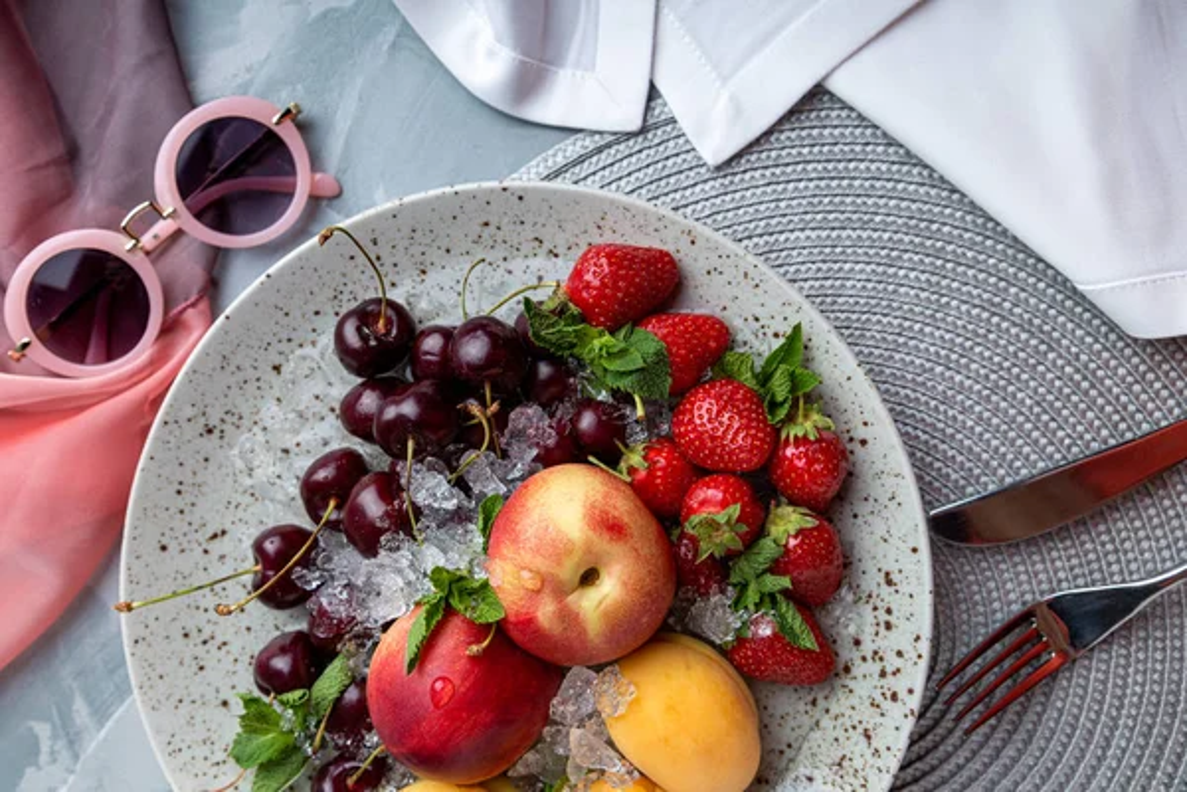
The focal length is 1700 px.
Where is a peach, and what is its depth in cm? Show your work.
Position in the image: (580, 567)
Endpoints: (548, 468), (610, 660)
Span in the image = √((610 - 548)² + (660 - 468)²) = 202 px
Real span ≈ 6.9 cm
Distance from the camera = focal length · real span / span in the image = 1700 · 6.9 / 202 = 58.1 cm
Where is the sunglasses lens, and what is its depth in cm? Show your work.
Position in the image: (88, 307)
Endpoints: (30, 284), (145, 327)
Span in the image = √((145 - 30)² + (327 - 284)²) = 123 px
Real span ≈ 4.9 cm
Distance from the camera = focal length · real span / span in the image = 1700 · 4.9 / 123 = 67.7 cm
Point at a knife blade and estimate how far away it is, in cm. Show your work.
Position in the image: (1061, 492)
Endpoints: (940, 537), (1186, 444)
Span in the image = √((1186 - 940)² + (537 - 444)²) = 263 px
Real span ≈ 9.8 cm
Distance from the camera = focal length · real span / span in the image = 1700 · 9.8 / 263 = 63.3 cm
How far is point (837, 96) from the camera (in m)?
0.651
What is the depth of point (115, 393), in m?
0.688
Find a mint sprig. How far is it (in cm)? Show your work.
Position in the image: (604, 351)
Endpoints: (525, 311), (671, 383)
Span in the image = √((671 - 525)² + (383 - 311)²) = 163 px
Real span ≈ 5.8 cm
Distance from the camera = focal length · real span / span in the image = 1700 · 5.8 / 163 = 60.5 cm
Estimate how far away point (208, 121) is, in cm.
68.3
